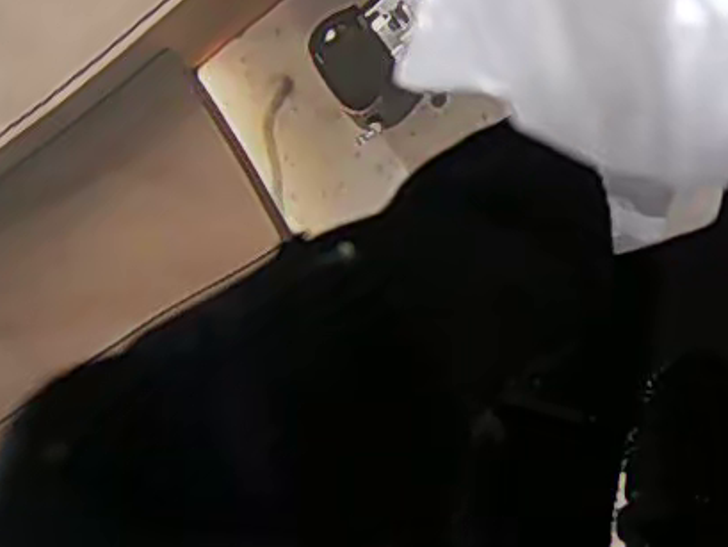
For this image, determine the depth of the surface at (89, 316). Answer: 80.1 centimeters, roughly.
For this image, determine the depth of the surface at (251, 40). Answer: 85.4 centimeters, roughly.
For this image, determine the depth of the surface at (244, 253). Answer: 77.5 centimeters, roughly.
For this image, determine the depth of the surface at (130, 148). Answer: 85.9 centimeters, roughly.
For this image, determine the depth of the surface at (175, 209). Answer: 81.6 centimeters, roughly.
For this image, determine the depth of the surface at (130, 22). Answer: 86.9 centimeters, roughly.
